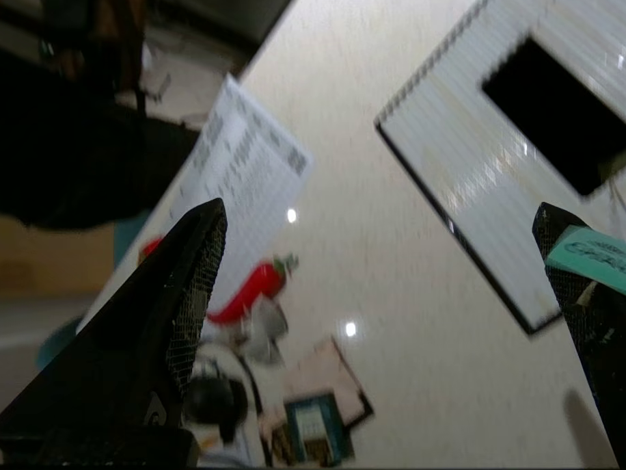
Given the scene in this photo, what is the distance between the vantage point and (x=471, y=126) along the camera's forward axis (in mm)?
203

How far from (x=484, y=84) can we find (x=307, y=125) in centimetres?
31.1

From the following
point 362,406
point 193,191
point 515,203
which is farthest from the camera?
point 193,191

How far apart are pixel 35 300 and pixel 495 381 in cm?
248.2

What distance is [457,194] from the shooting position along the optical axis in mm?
207

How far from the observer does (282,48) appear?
531 mm

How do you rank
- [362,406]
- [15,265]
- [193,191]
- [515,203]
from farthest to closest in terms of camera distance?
[15,265]
[193,191]
[362,406]
[515,203]

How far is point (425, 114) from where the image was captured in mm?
220

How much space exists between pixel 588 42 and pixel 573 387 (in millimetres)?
234

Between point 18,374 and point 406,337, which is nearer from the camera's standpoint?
point 406,337

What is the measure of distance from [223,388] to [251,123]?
331mm

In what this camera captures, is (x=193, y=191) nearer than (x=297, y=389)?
No

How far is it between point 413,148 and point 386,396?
26.3 cm

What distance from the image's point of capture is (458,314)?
0.359 metres

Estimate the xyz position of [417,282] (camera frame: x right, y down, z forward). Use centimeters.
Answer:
(9.4, 4.2, 38.8)

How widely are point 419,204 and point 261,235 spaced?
215 millimetres

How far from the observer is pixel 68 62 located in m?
0.969

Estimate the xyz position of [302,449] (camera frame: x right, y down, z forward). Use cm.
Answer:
(-1.0, 22.4, 46.4)

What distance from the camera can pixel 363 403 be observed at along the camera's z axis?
41.9 cm

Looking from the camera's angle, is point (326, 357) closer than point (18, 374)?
Yes

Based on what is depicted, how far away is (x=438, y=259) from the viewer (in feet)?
1.232

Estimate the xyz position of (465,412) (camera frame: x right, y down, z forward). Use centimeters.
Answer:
(12.3, 14.3, 34.7)

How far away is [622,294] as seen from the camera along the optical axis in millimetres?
89
